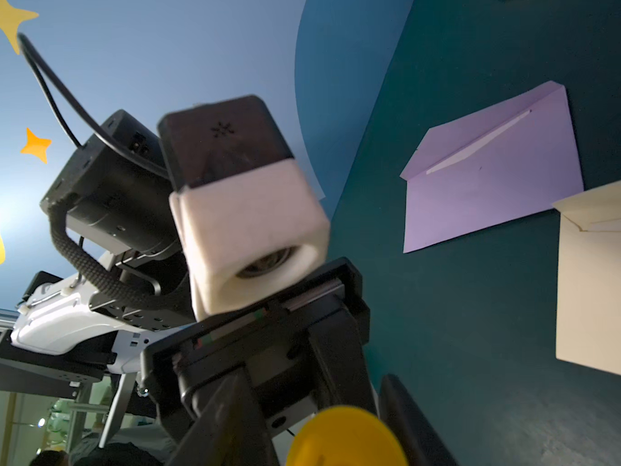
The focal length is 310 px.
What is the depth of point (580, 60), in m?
0.28
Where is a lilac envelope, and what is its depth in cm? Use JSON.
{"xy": [494, 165], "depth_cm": 33.6}
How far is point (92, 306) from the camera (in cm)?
27.5
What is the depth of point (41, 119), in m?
0.56
